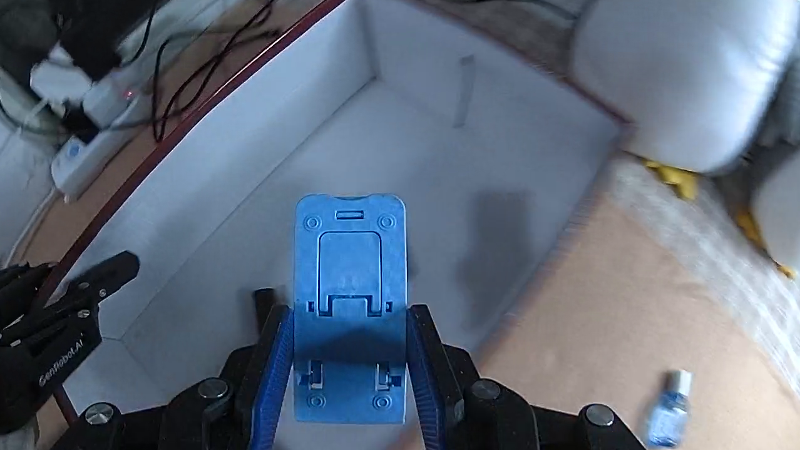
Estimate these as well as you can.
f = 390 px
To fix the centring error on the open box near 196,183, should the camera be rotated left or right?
Left.
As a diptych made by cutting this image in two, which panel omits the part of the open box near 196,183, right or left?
Right.
